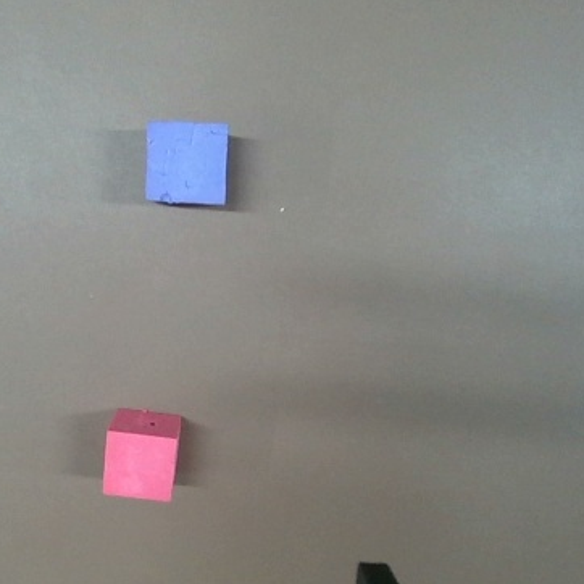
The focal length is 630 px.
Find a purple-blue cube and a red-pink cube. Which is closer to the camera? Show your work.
Purple-blue cube: at (186, 168), depth ≈ 47.6 cm
Red-pink cube: at (139, 468), depth ≈ 53.7 cm
Compare the depths: 47.6 < 53.7
Closer: purple-blue cube
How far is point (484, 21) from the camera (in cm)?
50.4
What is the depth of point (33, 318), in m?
0.565
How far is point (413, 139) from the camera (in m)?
0.526
